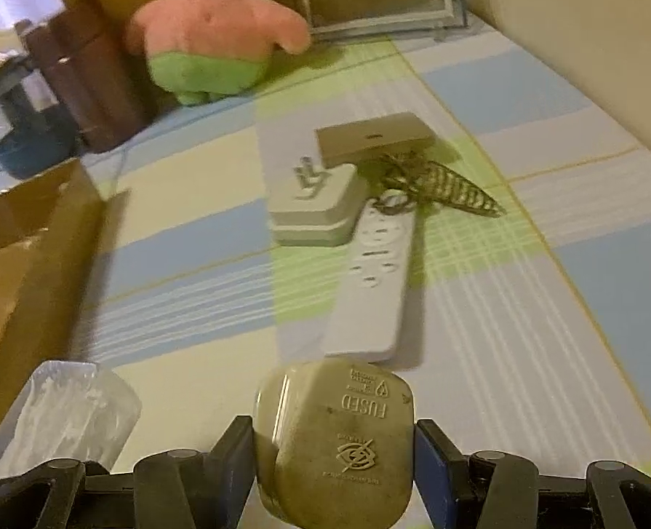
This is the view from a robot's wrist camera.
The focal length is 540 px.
- The beige fused plug at 337,452 or pixel 53,218, which one's closer?
- the beige fused plug at 337,452
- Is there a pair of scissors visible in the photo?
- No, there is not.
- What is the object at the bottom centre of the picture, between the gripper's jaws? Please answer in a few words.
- A beige fused plug
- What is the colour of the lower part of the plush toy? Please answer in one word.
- Green
- Would you say pixel 476,389 lies more than 4.3 inches from where the camera is? Reply YES or NO.
- YES
